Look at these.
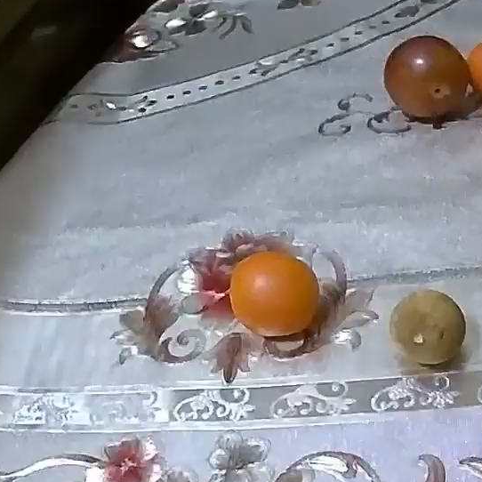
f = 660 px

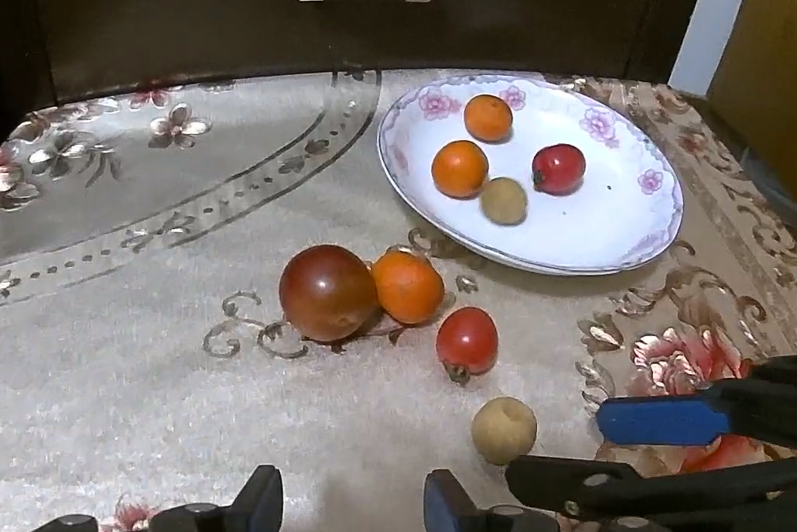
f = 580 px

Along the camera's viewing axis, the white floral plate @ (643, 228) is 0.294 meters out.
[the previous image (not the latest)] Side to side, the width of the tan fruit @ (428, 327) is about 0.027 meters.
